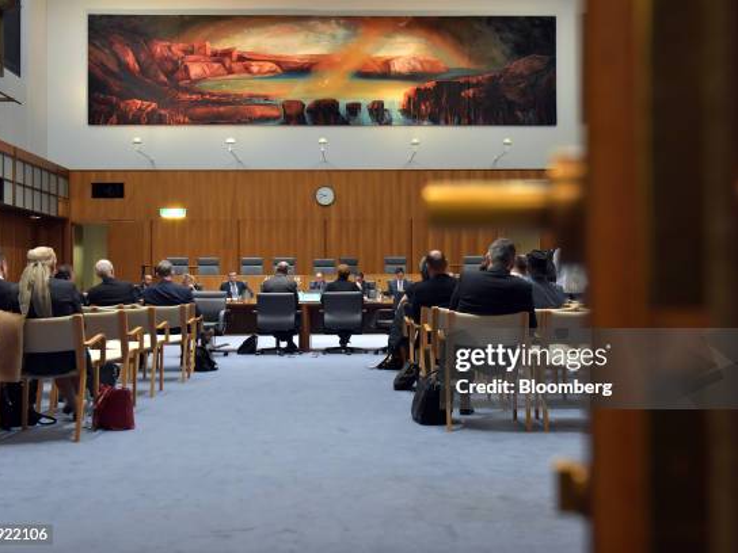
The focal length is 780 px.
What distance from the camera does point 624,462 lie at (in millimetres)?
363

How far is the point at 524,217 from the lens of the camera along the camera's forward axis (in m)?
0.41

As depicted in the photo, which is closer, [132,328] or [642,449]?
[642,449]

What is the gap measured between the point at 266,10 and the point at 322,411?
43.8ft

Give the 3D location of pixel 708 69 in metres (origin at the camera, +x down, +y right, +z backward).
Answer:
(-0.09, 0.15, -0.34)

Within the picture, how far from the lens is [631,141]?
0.36m

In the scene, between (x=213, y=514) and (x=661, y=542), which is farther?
(x=213, y=514)

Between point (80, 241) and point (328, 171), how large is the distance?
5.68 meters

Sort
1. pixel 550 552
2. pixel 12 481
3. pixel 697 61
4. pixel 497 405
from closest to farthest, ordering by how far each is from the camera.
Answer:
pixel 697 61
pixel 550 552
pixel 12 481
pixel 497 405

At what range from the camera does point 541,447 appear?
438cm

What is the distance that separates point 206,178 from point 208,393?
10752mm

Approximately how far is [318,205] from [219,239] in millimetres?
2247

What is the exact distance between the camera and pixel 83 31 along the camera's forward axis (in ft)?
54.4

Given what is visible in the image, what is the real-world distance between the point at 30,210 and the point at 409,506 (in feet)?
43.3

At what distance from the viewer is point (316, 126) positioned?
16.9 meters

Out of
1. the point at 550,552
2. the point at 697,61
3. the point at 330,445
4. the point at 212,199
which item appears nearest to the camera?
the point at 697,61

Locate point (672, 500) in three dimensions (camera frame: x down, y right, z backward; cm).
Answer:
(10, 14, -35)

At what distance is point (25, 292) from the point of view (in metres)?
4.72

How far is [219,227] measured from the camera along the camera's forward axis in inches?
656

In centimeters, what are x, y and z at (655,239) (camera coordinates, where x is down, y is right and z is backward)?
(-2, 13, -35)

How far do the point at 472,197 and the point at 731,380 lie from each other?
175 mm

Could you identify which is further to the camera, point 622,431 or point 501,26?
point 501,26

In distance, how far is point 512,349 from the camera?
4.98 metres
